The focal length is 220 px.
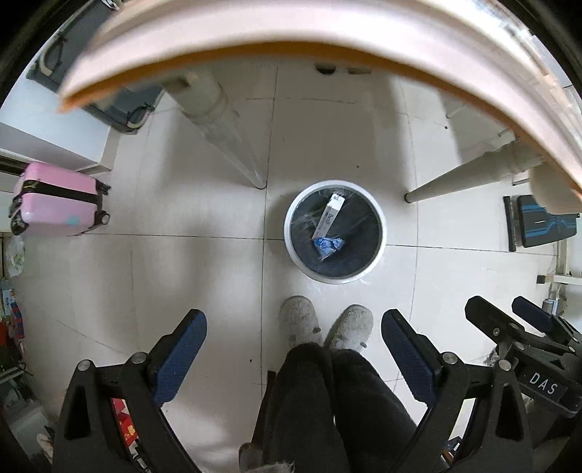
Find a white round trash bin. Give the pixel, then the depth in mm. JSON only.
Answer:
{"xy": [295, 250], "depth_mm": 513}

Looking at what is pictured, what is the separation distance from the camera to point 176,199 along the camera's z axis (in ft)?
2.434

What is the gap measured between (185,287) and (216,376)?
0.375m

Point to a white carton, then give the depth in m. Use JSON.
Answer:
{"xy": [329, 216], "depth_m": 0.569}

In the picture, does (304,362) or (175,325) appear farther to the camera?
(175,325)

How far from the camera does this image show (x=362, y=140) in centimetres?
74.8

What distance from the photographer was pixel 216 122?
10.22 inches

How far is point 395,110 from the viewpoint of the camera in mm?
748

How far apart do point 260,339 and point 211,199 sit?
0.524 metres

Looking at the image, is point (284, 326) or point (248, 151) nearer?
point (248, 151)

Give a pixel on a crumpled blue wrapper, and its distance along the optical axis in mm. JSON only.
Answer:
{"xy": [329, 247], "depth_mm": 679}

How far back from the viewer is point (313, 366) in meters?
0.507

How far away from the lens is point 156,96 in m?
0.739

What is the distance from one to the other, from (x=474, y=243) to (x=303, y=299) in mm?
794

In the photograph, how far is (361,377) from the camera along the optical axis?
454 mm

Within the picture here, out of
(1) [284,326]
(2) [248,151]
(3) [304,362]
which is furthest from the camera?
(1) [284,326]

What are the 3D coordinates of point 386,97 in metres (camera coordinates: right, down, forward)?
(0.409, -0.631, 0.749)

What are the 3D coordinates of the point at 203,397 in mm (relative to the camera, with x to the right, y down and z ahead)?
(-377, 662, 742)

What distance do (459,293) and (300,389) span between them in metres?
0.788

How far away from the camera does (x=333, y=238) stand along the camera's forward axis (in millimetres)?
689

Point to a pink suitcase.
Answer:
[58,198]
